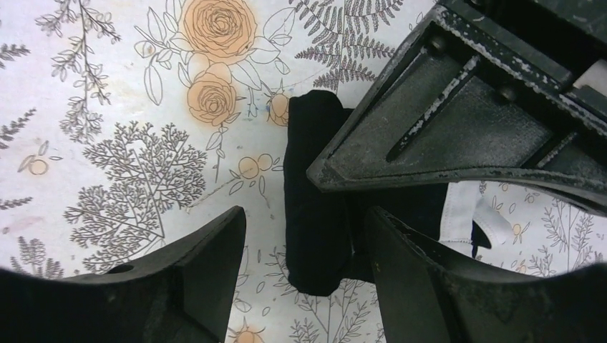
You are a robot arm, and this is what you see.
How far must the arm move sideways so the gripper is aligned with the underwear at pixel <314, 207>? -> right by 0.5 cm
